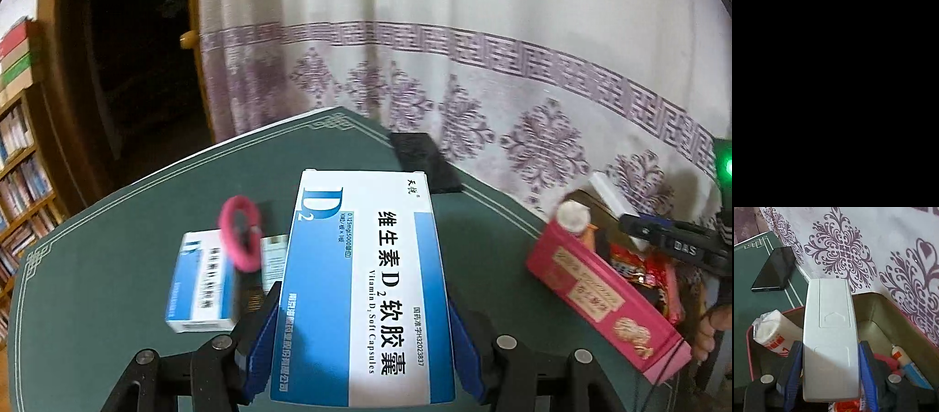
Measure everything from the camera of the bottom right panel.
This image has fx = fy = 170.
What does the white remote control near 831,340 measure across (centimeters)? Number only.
3.7
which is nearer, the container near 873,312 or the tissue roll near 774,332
tissue roll
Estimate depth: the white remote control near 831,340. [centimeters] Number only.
11.5
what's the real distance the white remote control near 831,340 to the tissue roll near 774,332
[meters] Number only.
0.064
